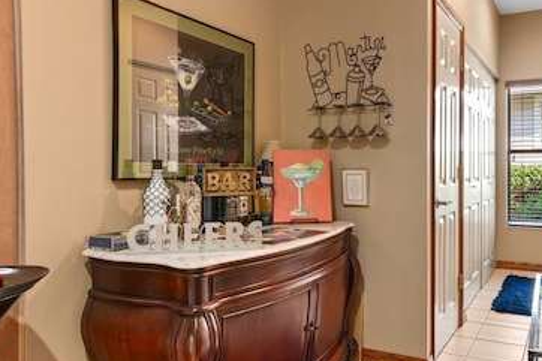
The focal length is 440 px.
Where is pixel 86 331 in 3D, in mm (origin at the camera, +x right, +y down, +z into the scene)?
(-723, 608, 1949)

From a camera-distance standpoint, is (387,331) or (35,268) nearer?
(35,268)

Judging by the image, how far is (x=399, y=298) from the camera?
262 centimetres

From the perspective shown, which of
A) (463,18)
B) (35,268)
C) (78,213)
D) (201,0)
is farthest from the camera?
(463,18)

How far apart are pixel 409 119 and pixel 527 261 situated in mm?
3398

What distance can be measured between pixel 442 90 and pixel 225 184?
1.58m

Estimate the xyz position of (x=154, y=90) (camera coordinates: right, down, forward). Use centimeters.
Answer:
(-53, -43, 222)

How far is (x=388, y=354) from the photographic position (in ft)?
8.74

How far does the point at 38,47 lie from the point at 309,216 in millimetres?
1582

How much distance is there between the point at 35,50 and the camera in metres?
1.83

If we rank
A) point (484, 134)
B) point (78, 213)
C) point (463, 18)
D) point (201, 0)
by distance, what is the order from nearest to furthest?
point (78, 213) → point (201, 0) → point (463, 18) → point (484, 134)

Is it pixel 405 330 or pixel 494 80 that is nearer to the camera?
pixel 405 330

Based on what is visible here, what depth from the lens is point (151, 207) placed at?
80.3 inches

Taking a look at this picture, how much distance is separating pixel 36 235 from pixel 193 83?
3.38ft

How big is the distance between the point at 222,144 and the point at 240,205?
40 cm

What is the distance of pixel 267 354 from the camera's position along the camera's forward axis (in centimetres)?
192

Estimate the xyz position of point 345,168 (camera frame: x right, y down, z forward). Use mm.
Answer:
(488, -78, 2803)

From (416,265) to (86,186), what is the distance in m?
1.79

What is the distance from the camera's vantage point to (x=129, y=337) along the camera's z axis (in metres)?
1.81

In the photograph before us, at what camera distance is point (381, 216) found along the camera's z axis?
268 cm

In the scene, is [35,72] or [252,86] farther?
[252,86]

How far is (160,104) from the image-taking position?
224cm

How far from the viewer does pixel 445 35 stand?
2854mm
